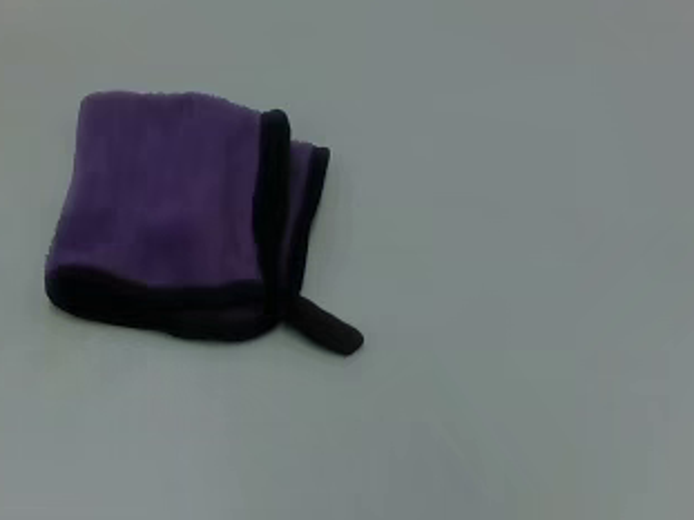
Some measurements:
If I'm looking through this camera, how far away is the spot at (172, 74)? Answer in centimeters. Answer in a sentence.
I'd say 65.1cm.

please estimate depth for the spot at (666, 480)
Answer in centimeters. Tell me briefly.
Around 53.8cm.

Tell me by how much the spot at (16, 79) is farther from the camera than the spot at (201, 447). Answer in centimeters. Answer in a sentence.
It's 10.9cm deeper.

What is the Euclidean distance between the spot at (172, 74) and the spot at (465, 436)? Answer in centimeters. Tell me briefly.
About 23.2cm apart.

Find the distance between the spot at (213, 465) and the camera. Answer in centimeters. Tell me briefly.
Depth: 53.2cm.

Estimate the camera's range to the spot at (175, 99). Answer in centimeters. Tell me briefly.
Maybe 60.3cm.

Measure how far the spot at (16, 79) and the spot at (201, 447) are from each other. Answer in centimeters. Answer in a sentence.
It's about 21.8cm.

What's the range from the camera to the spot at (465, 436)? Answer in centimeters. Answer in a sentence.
The camera is 54.5cm from the spot at (465, 436).

